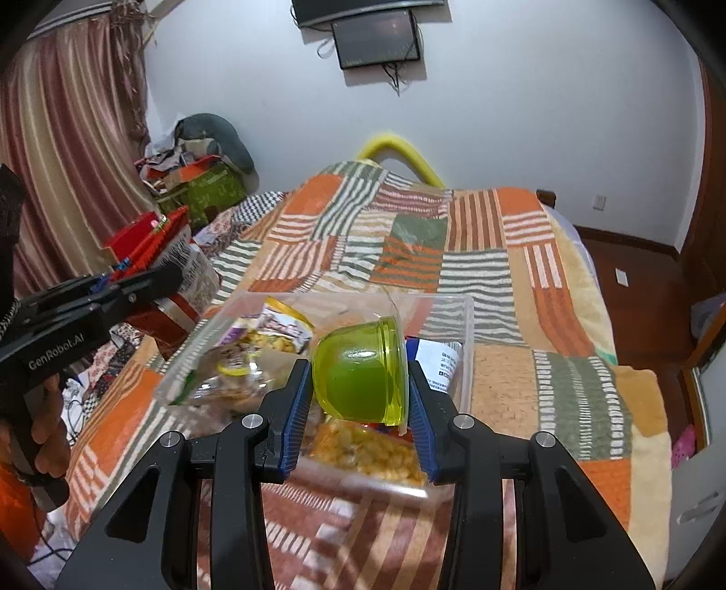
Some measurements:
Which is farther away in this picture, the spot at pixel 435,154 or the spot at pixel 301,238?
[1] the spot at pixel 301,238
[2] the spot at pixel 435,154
[2] the spot at pixel 435,154
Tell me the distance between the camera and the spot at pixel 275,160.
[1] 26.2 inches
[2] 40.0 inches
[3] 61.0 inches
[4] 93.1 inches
[3] 61.0 inches
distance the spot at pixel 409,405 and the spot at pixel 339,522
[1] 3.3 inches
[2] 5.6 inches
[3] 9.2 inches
[2] 5.6 inches
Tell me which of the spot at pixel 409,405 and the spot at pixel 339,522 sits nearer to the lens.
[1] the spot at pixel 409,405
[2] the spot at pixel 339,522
[1] the spot at pixel 409,405
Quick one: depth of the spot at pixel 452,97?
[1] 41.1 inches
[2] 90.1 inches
[1] 41.1 inches
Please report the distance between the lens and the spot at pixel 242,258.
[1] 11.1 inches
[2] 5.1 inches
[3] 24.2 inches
[3] 24.2 inches
